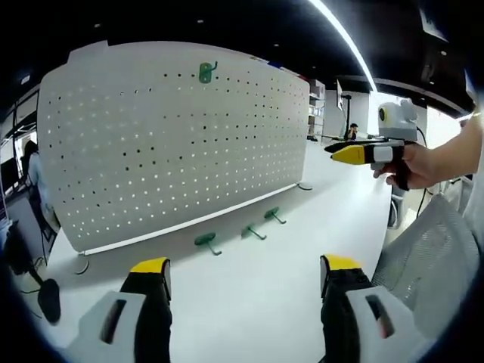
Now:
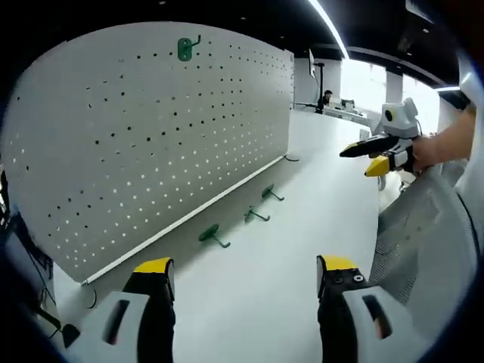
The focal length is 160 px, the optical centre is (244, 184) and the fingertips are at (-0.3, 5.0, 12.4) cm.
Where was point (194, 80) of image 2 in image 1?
[212, 101]
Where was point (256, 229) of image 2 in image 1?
[252, 245]
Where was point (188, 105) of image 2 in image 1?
[204, 123]
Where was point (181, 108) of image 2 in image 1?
[198, 125]
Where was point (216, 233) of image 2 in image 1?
[211, 242]
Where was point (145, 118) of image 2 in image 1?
[165, 128]
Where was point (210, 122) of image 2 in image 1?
[223, 141]
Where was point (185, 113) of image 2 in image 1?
[201, 130]
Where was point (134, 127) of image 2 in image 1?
[154, 134]
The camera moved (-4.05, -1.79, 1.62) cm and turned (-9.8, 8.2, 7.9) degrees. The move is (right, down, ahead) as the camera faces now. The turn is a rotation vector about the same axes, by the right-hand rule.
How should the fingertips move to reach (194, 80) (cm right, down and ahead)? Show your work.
Same point in image 1: (212, 101)
Lens distortion: too large to triangulate
Depth by eye: about 21.6 cm
Right of the camera: about -8.2 cm
Down from the camera: about -17.3 cm
Offset = (right, down, depth) - fingertips = (-8.2, -17.3, 21.6) - (-0.3, 5.0, 12.4) = (-7.9, -22.3, 9.2) cm
Between the fingers? no
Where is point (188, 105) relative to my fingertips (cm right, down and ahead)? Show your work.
Same point in image 1: (204, 123)
Lens distortion: too large to triangulate
Depth by eye: about 23.0 cm
Right of the camera: about -9.1 cm
Down from the camera: about -13.1 cm
Offset = (right, down, depth) - fingertips = (-9.1, -13.1, 23.0) - (-0.3, 5.0, 12.4) = (-8.8, -18.1, 10.6) cm
Between the fingers? no
